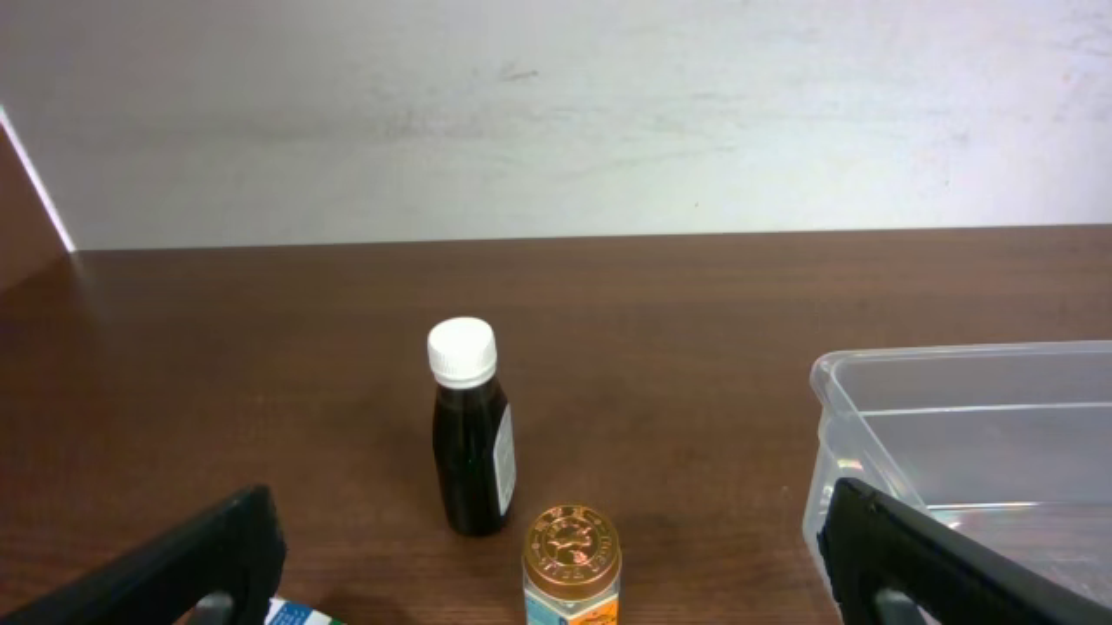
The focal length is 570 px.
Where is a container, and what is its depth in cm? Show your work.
Position in the image: (574, 549)
Edges: (523, 565), (621, 565)
Size in pixels = 621 - 523 = 98 px
Physical size ~ 3.8 cm
Distance from the camera = focal length * physical size / size in pixels = 570 * 3.8 / 98 = 22.1 cm
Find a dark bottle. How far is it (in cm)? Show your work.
Position in the image: (473, 426)
Edges: (433, 429), (511, 423)
Size in pixels = sqrt((511 - 433)**2 + (429 - 423)**2) = 78 px
Physical size ~ 3.7 cm
Distance from the camera = focal length * physical size / size in pixels = 570 * 3.7 / 78 = 27.0 cm
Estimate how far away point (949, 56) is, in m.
0.53
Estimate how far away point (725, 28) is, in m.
0.52
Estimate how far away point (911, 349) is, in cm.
25.3
